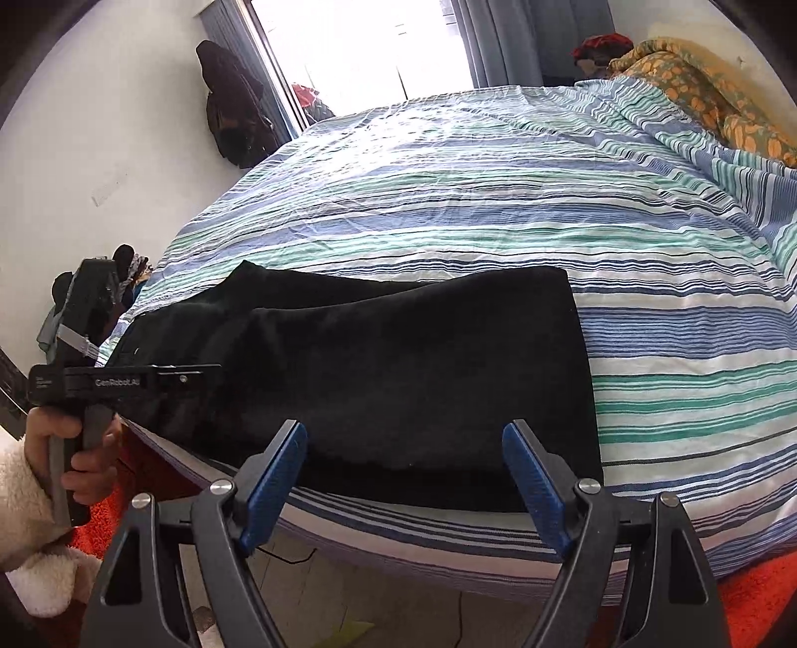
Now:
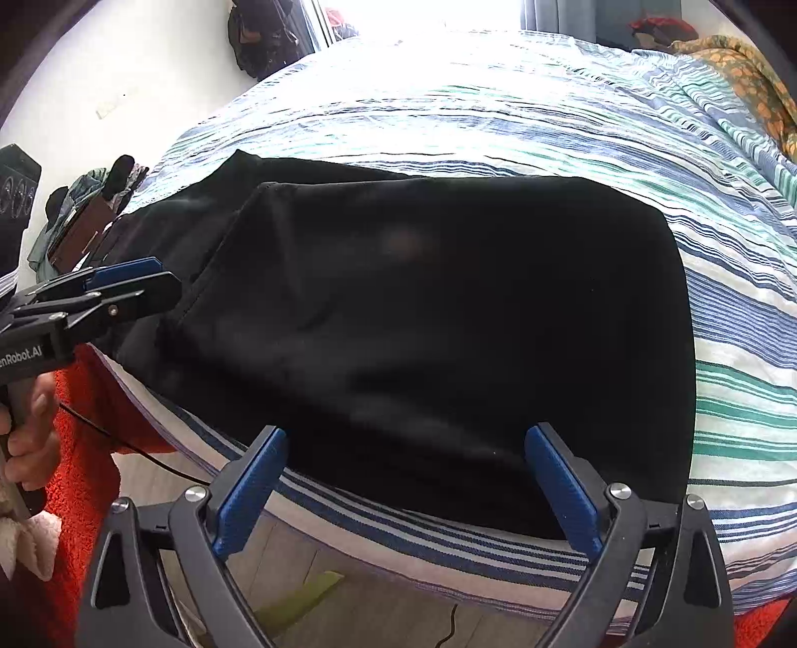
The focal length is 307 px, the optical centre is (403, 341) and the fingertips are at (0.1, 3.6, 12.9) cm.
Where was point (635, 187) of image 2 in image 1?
[562, 246]
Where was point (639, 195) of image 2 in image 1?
[564, 253]
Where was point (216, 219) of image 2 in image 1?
[238, 320]
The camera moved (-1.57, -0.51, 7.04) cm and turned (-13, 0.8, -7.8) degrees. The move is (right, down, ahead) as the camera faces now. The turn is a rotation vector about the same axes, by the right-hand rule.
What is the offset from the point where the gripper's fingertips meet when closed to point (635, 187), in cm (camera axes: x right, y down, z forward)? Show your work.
In image 1: (562, 246)
Lens distortion: too large to triangulate
Depth by eye ≈ 17.4 cm
Right of the camera ≈ 19.1 cm
Down from the camera ≈ -12.7 cm
From the fingertips = (right, down, depth) - fingertips = (19.1, -12.7, 17.4) - (0.1, 3.6, 12.9) = (19.0, -16.3, 4.5) cm
Would closing now pinch that exact spot? no
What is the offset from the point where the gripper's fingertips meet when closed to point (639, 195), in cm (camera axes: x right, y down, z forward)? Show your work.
In image 1: (564, 253)
Lens distortion: too large to triangulate
Depth by eye ≈ 16.6 cm
Right of the camera ≈ 18.5 cm
Down from the camera ≈ -11.4 cm
From the fingertips = (right, down, depth) - fingertips = (18.5, -11.4, 16.6) - (0.1, 3.6, 12.9) = (18.4, -15.0, 3.7) cm
Would closing now pinch that exact spot? no
